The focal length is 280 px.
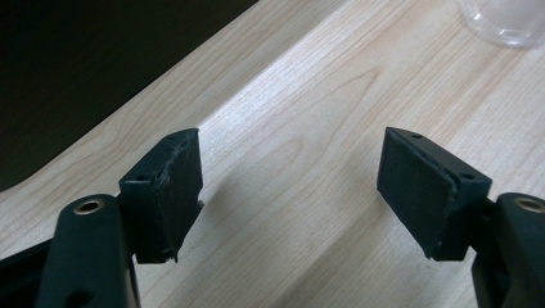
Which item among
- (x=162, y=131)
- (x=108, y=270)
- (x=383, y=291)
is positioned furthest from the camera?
(x=162, y=131)

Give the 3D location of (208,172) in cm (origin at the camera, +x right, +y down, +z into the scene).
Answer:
(-2.6, 0.8, 11.5)

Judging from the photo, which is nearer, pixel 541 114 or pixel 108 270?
pixel 108 270

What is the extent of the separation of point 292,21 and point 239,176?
3.28 inches

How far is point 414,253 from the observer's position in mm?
100

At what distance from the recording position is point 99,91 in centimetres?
11.2

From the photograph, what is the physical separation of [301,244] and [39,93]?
0.106 m

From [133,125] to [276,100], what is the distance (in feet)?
0.213

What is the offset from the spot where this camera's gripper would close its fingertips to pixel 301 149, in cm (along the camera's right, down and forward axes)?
(0.7, 0.3, 0.8)

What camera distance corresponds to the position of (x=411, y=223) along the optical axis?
0.268 ft

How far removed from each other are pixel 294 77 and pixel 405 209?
74 millimetres

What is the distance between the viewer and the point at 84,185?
11.6cm

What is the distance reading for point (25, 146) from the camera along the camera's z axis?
0.106 metres

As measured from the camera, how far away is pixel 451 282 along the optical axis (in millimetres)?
96

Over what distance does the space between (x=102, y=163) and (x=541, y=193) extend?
0.575 feet

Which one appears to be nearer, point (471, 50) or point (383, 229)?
point (383, 229)

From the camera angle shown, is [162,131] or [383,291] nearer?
[383,291]

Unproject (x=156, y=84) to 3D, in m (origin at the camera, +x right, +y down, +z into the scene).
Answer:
(-0.055, -0.033, 0.131)

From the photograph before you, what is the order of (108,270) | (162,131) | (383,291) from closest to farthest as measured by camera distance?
(108,270), (383,291), (162,131)

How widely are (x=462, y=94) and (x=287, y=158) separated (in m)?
0.081

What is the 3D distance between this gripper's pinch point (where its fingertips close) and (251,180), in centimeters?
2.1

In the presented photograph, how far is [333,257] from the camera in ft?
0.332

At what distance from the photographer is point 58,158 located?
12.0 cm

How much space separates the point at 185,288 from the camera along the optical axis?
0.101m

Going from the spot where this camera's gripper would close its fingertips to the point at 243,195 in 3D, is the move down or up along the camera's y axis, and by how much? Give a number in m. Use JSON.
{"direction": "down", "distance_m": 0.021}

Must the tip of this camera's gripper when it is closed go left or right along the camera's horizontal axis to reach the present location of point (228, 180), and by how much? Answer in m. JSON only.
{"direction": "left", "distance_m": 0.023}

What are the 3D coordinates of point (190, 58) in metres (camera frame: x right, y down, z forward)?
(-0.039, -0.046, 0.134)
